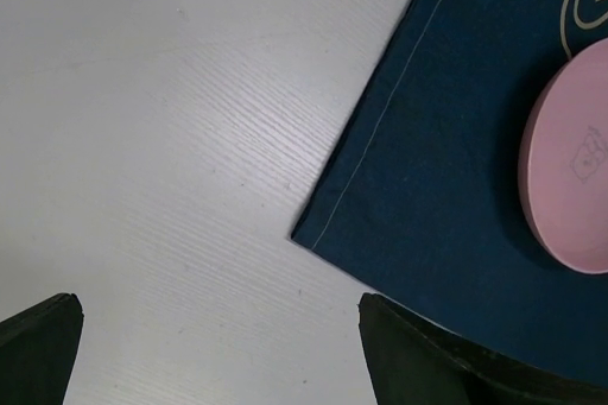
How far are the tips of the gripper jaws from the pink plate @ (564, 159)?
40.0 centimeters
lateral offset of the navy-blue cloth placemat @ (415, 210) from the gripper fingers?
right by 14.8 centimeters
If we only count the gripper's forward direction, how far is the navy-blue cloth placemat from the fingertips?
17.6 centimeters
